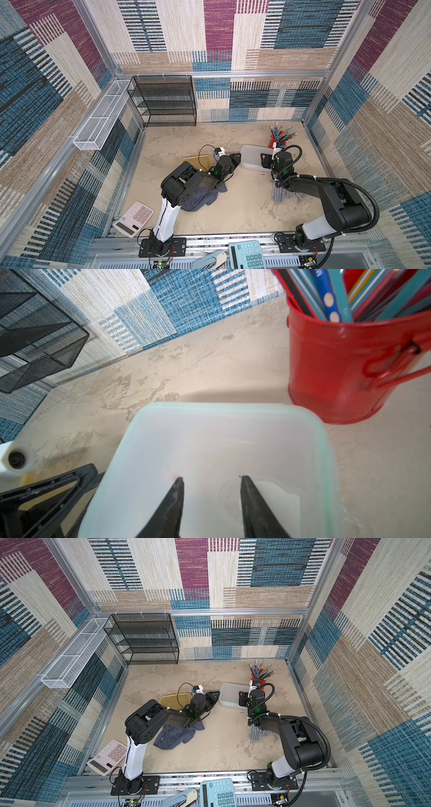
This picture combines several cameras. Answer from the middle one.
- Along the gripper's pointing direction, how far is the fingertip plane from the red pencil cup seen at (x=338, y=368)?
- 0.045 m
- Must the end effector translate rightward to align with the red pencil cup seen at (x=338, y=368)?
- Yes
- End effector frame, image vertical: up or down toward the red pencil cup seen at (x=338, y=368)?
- Up
